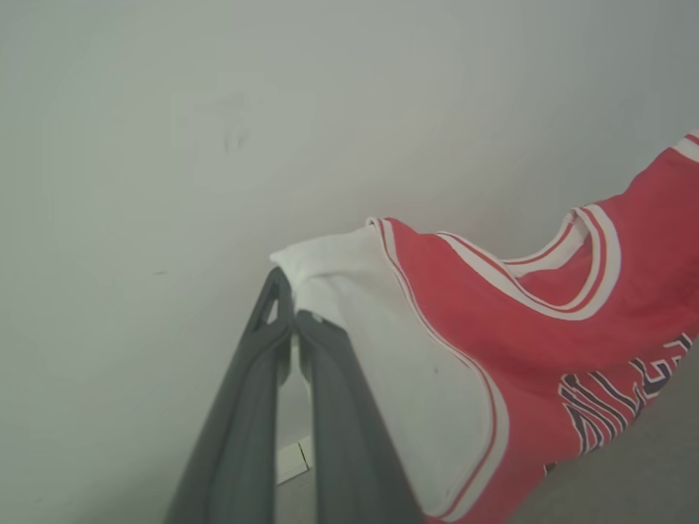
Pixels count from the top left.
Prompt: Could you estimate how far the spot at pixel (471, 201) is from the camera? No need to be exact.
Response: approximately 403 mm

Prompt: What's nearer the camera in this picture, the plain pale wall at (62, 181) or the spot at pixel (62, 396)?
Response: the plain pale wall at (62, 181)

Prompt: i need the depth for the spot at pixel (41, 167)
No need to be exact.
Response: approximately 250 mm

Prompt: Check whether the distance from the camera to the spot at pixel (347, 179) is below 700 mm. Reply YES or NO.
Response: YES

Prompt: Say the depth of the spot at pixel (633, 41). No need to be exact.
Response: approximately 366 mm

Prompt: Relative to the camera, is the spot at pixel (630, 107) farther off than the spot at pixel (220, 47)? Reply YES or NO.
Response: YES

